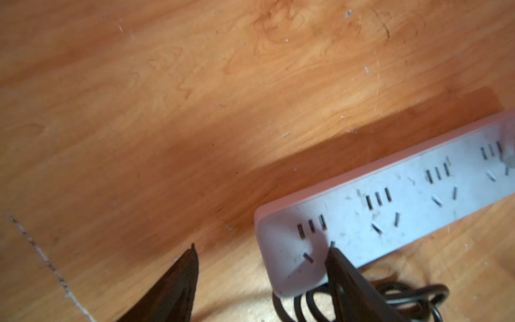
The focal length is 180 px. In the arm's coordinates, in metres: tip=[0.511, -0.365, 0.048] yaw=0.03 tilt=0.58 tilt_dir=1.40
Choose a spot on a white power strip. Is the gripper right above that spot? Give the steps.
White power strip: at (379, 206)
Going straight down, the gripper lands at: (260, 257)
Gap right in the picture ≈ 0.068 m
Gap up in the picture ≈ 0.024 m
Picture right, in the arm's axes = (cos(yaw), sin(yaw)) = (cos(0.03), sin(0.03)) = (1.000, 0.030)
Picture up, in the arm's axes = (-sin(yaw), cos(yaw)) = (-0.030, 1.000)
Move = gap right × picture right + gap up × picture up = 0.068 × (1.000, 0.030) + 0.024 × (-0.030, 1.000) = (0.067, 0.026) m
Target = tip + move = (0.511, -0.365) + (0.067, 0.026) = (0.578, -0.339) m
Distance to move = √(0.067² + 0.026²) = 0.072 m
Lined up (within 0.02 m)? 0.072 ≥ 0.02, so no
